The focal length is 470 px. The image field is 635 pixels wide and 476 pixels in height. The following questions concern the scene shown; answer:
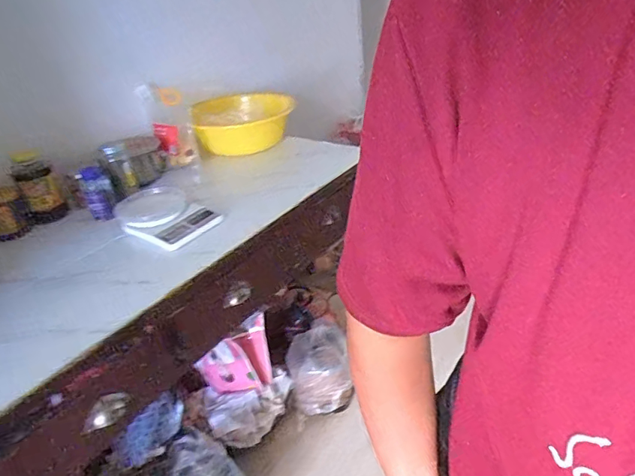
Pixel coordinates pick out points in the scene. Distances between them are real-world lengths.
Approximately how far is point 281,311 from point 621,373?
1566 millimetres

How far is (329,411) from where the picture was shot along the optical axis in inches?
60.34

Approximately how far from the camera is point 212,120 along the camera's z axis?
137.3cm

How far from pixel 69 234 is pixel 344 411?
1.00 m

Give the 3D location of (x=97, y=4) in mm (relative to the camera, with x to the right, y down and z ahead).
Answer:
(-360, -381, 764)

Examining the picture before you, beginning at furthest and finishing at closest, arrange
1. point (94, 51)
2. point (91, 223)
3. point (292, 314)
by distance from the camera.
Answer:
1. point (292, 314)
2. point (91, 223)
3. point (94, 51)

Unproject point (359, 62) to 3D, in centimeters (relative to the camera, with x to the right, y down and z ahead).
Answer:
(18.8, -77.6, 206.9)

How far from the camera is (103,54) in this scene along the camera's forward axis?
997 mm

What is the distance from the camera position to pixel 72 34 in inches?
33.62

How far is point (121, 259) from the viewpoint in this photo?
96.2cm

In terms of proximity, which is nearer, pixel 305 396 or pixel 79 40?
pixel 79 40

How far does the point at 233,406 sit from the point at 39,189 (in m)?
0.78

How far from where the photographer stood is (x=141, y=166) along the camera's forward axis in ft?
4.07

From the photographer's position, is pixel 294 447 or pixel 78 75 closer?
pixel 78 75

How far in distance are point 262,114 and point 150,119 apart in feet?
1.21

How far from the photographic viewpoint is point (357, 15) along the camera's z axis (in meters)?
1.87

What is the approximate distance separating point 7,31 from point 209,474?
0.97m

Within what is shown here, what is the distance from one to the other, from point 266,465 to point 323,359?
35.2 centimetres

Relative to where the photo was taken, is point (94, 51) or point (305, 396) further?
point (305, 396)

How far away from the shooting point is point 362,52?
2.03 metres

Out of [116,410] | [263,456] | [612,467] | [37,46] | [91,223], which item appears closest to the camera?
[612,467]

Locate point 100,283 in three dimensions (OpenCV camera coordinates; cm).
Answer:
(-42.1, 8.8, 90.6)

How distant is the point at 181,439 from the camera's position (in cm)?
127.7
